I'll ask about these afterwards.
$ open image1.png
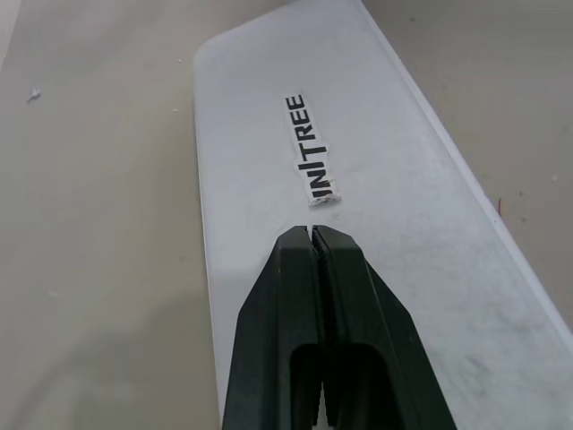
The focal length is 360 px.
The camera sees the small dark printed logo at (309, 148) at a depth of 5 inches.
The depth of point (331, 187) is 4 inches.
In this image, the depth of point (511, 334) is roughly 3 inches.
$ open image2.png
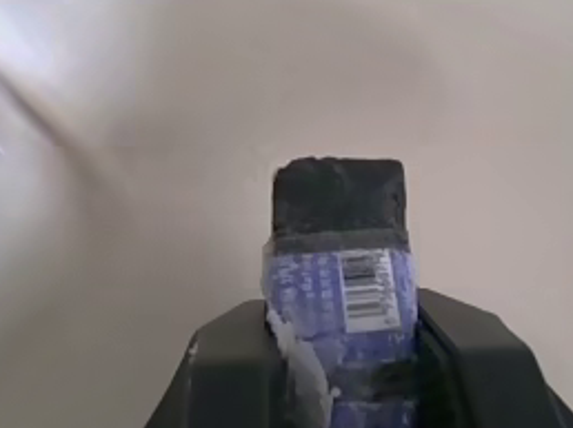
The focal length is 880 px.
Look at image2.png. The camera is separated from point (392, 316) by 3 inches.
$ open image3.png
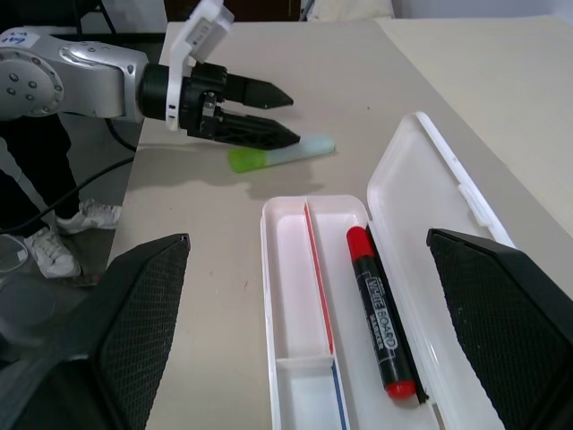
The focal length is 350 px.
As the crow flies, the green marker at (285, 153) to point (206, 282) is 6 inches.
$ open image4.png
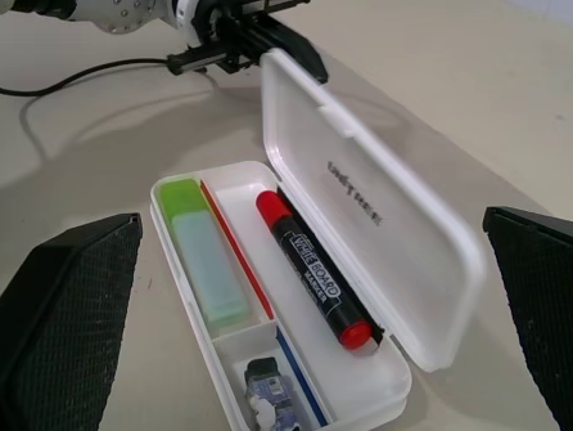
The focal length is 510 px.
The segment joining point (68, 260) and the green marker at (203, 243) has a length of 10 inches.
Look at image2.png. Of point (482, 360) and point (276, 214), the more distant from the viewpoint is point (276, 214).
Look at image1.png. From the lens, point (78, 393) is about 5 inches away.
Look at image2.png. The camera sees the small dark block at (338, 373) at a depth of 3 inches.
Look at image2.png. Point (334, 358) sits 3 inches from the camera.
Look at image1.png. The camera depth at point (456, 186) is 4 inches.
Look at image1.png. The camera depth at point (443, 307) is 3 inches.
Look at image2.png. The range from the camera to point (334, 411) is 3 inches.
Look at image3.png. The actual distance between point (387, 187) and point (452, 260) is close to 8 inches.
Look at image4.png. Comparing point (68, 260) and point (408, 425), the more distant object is point (408, 425).
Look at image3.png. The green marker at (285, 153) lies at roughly 15 inches from the camera.
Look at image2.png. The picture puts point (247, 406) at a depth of 3 inches.
